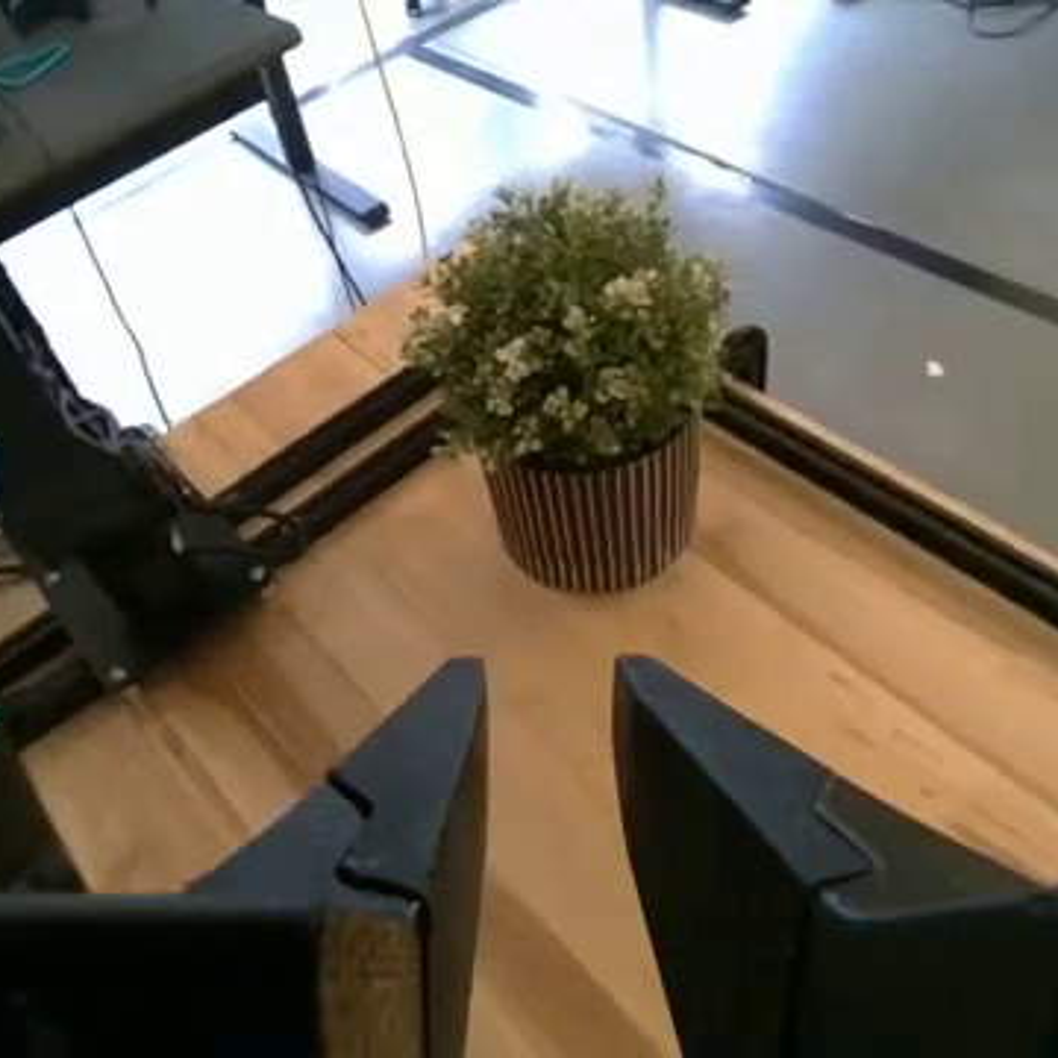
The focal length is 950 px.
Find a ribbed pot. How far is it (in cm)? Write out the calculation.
Position in the image: (598, 524)
Endpoints: (504, 542), (695, 496)
Size in the image = sqrt((695 - 504)**2 + (542 - 496)**2) = 196 px
True size ~ 11.9 cm
Distance = focal length * true size / size in the image = 950 * 11.9 / 196 = 57.7 cm
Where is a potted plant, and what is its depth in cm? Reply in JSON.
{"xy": [571, 318], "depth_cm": 45.0}
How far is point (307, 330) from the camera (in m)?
2.38
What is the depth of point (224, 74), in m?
0.88
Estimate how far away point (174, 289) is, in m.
2.60
